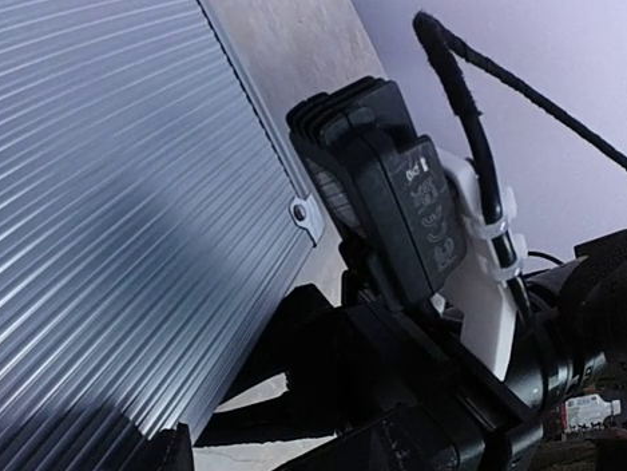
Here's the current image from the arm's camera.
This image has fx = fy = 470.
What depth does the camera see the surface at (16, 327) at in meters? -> About 0.073 meters.
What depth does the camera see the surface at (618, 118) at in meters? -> About 0.540 meters.
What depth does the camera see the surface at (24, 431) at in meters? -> About 0.069 meters.
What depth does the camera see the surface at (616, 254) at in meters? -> About 0.156 meters.
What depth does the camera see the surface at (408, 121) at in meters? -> About 0.106 meters.
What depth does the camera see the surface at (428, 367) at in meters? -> About 0.134 meters.
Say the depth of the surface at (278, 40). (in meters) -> About 0.329 meters.
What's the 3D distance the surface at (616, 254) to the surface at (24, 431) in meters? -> About 0.191 meters.
